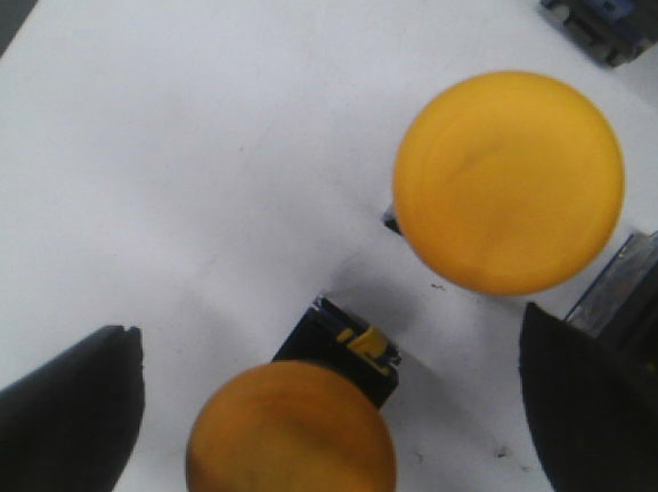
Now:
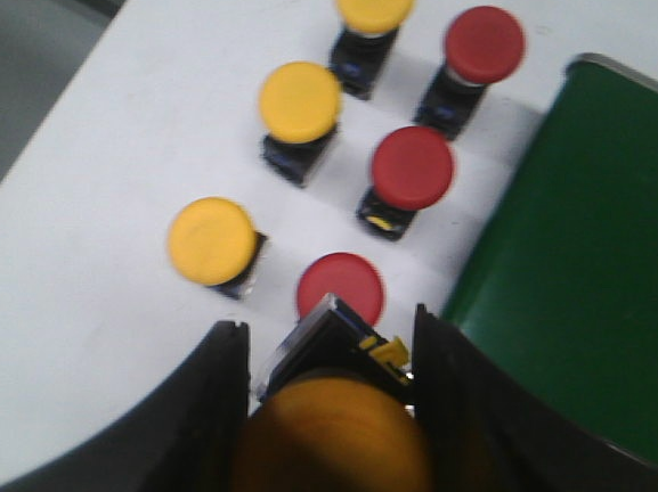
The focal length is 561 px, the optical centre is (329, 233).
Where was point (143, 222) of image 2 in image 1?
[297, 88]
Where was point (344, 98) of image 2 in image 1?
out of view
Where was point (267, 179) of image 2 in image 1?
[542, 36]
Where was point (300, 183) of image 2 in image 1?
[622, 55]
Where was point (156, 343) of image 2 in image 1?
[297, 306]
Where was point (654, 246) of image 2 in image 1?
out of view
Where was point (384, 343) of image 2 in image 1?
moved
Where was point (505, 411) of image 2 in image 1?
on the gripper
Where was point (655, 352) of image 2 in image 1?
out of view
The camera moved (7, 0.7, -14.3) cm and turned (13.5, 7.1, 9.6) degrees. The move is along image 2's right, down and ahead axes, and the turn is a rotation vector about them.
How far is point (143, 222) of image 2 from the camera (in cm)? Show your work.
Same point in image 1: (297, 88)
Lens distortion: small
Corrected for the turn = (297, 88) rotated by (-13.5, -7.1, -9.6) degrees = (216, 235)
Parallax in x = 216 − 143 = 73 px
Pixels from centre = 216 − 329 = -113 px
Depth = (focal length × move right − pixels from centre × move ahead) / parallax = (561 × 7 − (-113) × (-14.3)) / 73 = (3927 − 1615.9) / 73 = 2311.1 / 73 = 31.7 cm
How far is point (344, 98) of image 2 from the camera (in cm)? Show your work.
Same point in image 1: out of view, so can't triangulate
Estimated depth ≈ 33.6 cm
